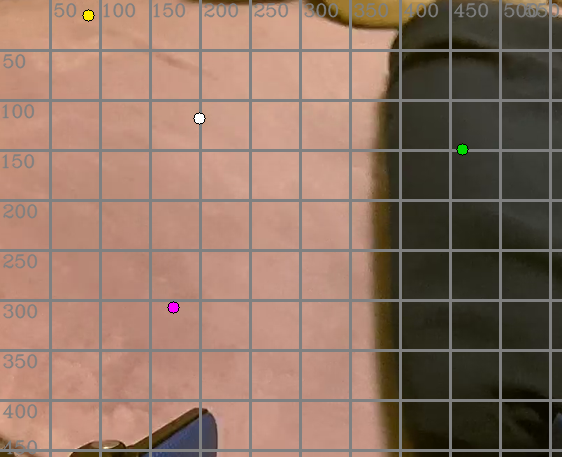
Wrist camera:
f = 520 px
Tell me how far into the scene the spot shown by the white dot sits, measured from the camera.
43.1 centimeters
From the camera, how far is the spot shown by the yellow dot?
64.4 centimeters
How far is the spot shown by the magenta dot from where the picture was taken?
28.8 centimeters
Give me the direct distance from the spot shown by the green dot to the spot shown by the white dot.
24.9 centimeters
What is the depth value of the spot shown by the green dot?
24.4 centimeters
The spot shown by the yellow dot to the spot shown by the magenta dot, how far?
53.2 centimeters
